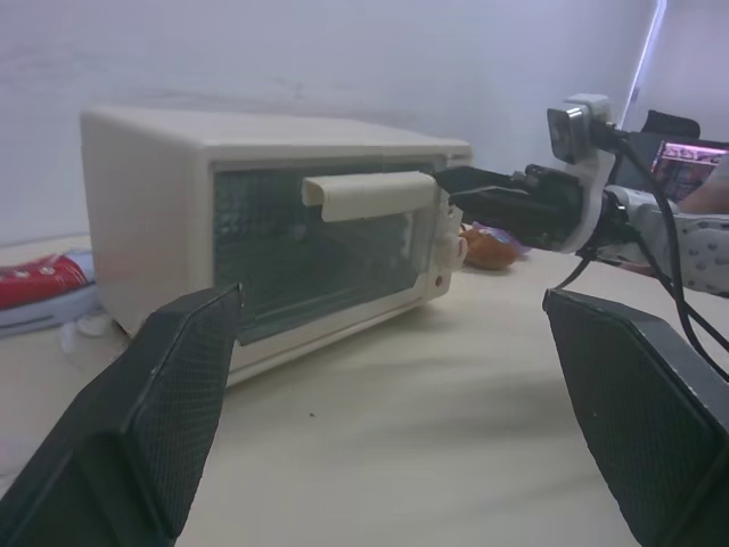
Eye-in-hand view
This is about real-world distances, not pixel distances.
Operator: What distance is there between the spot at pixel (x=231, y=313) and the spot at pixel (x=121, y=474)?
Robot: approximately 3.9 cm
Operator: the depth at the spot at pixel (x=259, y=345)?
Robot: approximately 31.2 cm
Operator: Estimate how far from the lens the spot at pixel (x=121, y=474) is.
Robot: approximately 5.9 cm
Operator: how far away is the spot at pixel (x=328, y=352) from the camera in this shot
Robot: approximately 39.4 cm
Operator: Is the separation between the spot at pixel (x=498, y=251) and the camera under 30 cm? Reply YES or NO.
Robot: NO
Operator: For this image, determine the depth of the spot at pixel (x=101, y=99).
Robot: approximately 55.8 cm
